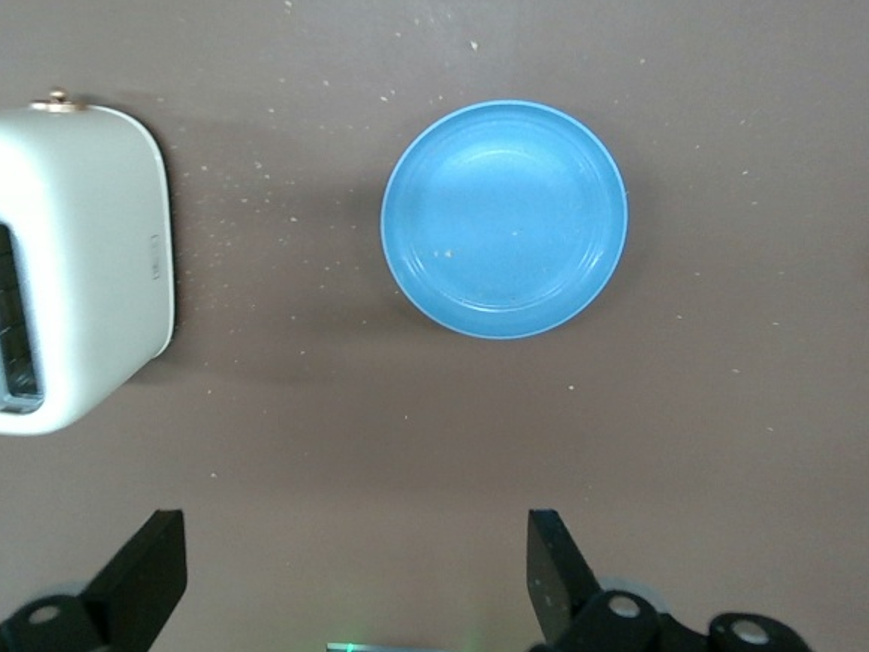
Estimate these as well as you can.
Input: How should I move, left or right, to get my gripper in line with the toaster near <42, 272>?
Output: Left
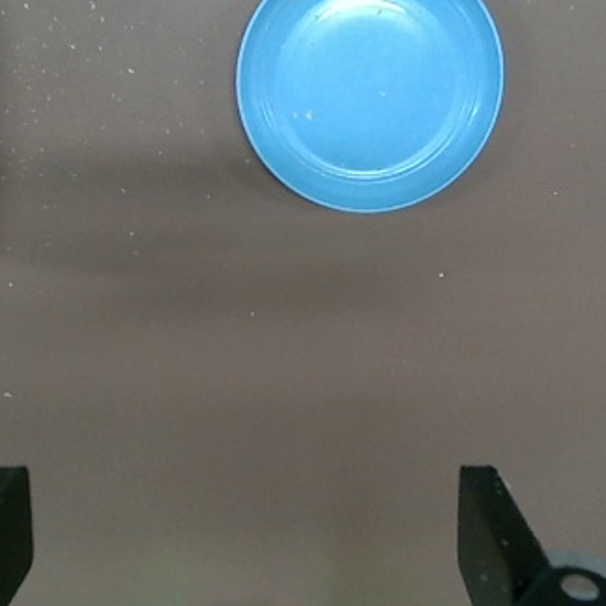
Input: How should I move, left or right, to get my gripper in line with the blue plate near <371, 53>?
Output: Right
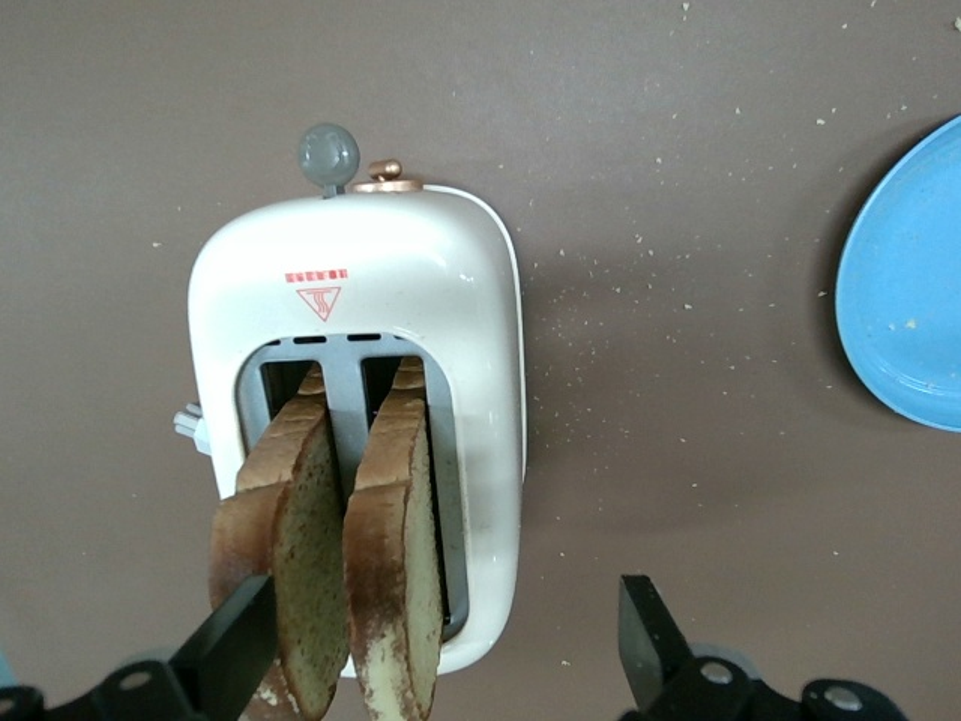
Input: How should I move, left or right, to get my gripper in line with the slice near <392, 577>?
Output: Left
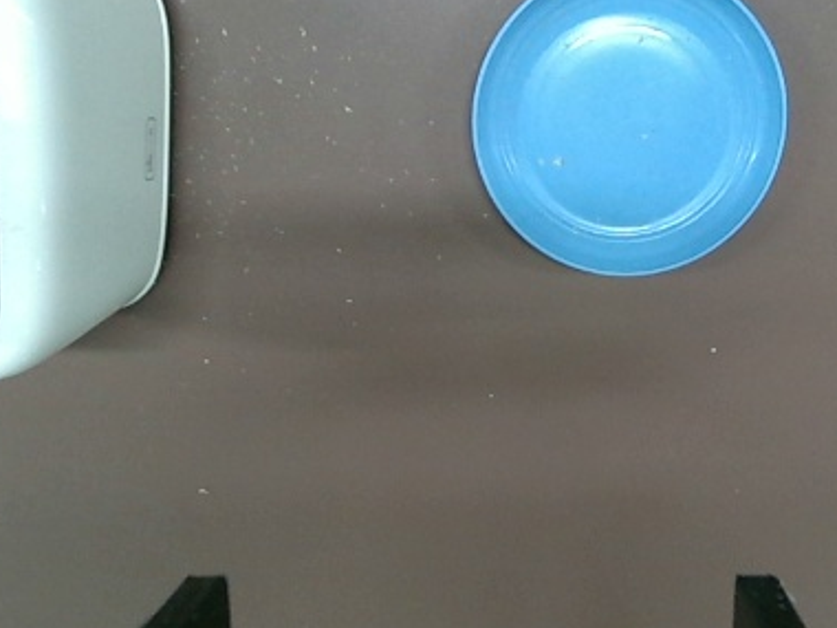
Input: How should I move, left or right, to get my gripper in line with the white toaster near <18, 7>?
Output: Left
